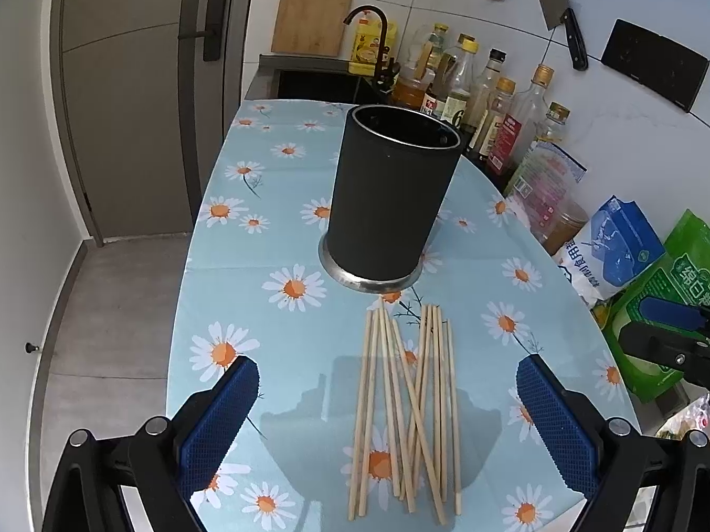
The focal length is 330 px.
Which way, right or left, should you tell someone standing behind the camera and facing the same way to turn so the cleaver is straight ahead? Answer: right
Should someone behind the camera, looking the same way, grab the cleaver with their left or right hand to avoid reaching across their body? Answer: right
